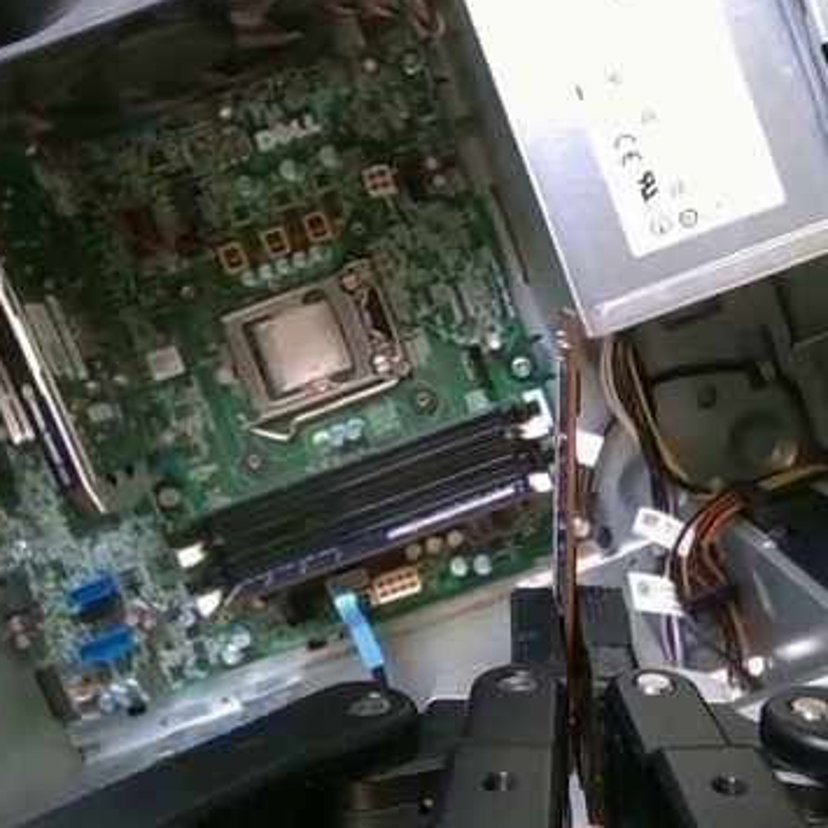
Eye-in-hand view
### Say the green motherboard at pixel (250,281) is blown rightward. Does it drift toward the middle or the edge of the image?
the middle

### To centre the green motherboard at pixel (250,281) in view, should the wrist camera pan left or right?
left

